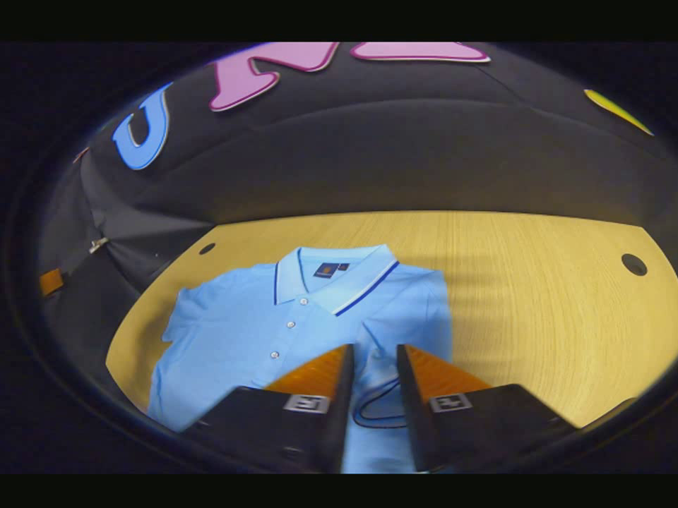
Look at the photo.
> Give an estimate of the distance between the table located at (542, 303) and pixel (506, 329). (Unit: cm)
approximately 6.7 centimetres
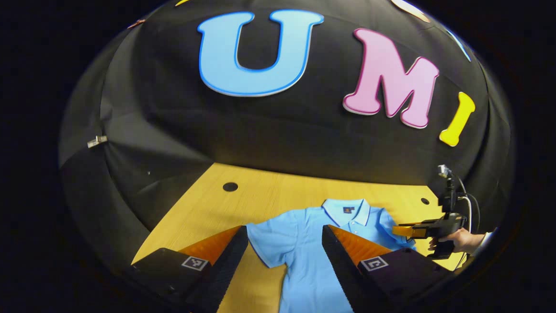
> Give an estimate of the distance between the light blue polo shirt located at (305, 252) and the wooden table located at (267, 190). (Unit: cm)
approximately 28.5 centimetres
